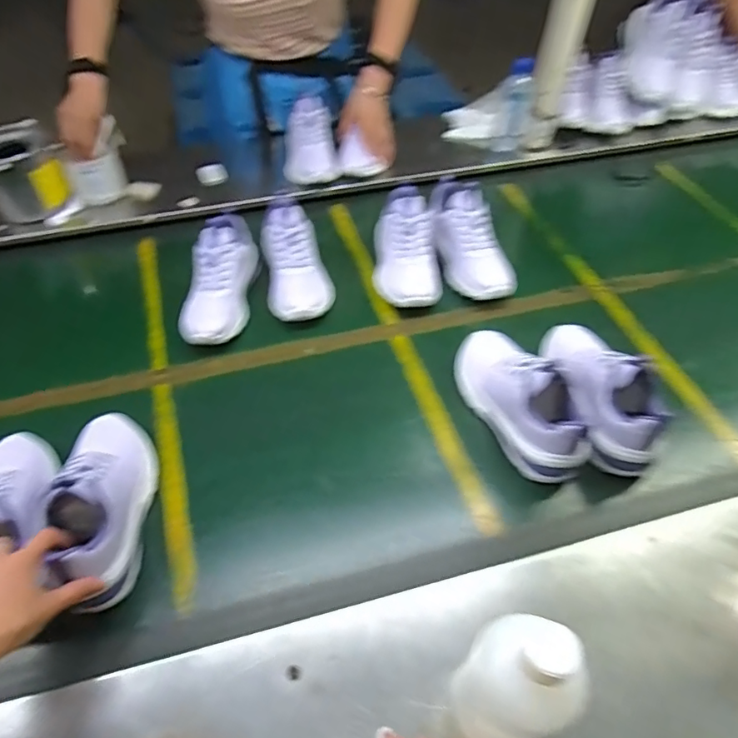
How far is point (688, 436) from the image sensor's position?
729 mm

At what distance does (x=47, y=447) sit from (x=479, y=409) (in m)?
0.54

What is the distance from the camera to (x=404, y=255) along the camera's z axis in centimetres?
85.8

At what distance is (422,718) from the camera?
0.45m

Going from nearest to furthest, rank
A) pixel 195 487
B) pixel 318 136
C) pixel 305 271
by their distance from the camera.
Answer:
pixel 195 487, pixel 305 271, pixel 318 136

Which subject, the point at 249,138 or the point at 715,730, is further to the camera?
the point at 249,138

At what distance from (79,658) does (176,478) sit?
0.697ft

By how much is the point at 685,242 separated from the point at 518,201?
1.154ft

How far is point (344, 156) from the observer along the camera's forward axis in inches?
41.89

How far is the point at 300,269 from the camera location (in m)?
0.84

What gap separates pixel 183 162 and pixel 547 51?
0.72m

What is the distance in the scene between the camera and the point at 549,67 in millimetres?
1064

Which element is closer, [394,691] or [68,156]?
[394,691]

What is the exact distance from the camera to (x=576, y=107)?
1.17 meters

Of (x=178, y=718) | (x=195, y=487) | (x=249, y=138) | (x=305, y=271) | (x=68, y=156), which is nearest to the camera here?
(x=178, y=718)

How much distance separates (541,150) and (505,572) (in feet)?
3.20

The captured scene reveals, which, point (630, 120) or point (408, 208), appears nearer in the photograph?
point (408, 208)

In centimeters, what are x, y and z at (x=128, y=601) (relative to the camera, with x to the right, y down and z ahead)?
(-25.7, 24.9, 53.5)

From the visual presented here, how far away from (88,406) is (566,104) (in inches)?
42.62

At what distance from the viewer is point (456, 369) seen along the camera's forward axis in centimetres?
74.8

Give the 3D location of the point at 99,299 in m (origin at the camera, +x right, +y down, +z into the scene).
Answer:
(-0.557, -0.142, 1.071)

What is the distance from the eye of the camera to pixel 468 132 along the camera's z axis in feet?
3.97

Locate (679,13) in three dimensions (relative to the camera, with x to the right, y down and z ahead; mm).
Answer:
(638, -731, 1190)
